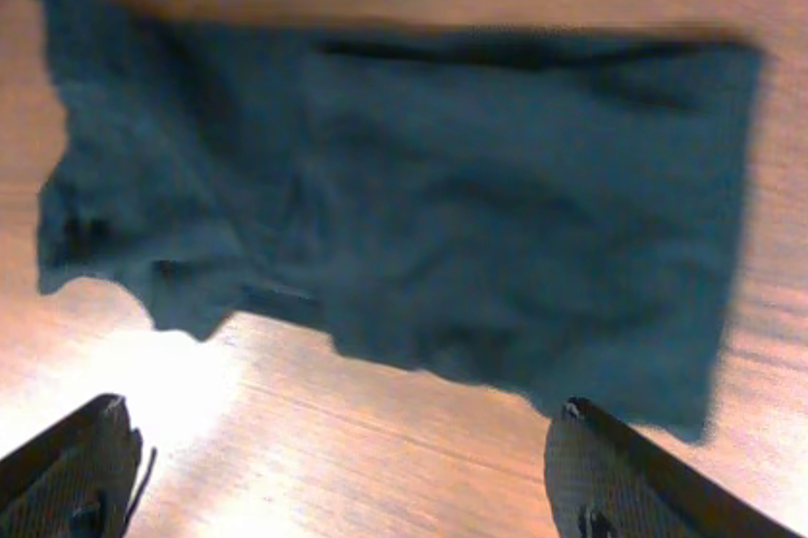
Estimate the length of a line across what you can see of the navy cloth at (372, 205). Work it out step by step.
True span ≈ 14.8 cm
Edges: (354, 355), (393, 32)
Span in pixels = sqrt((393 - 354)^2 + (355 - 32)^2) = 325 px
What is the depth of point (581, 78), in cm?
23.7
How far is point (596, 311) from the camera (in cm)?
23.3
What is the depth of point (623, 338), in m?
0.229
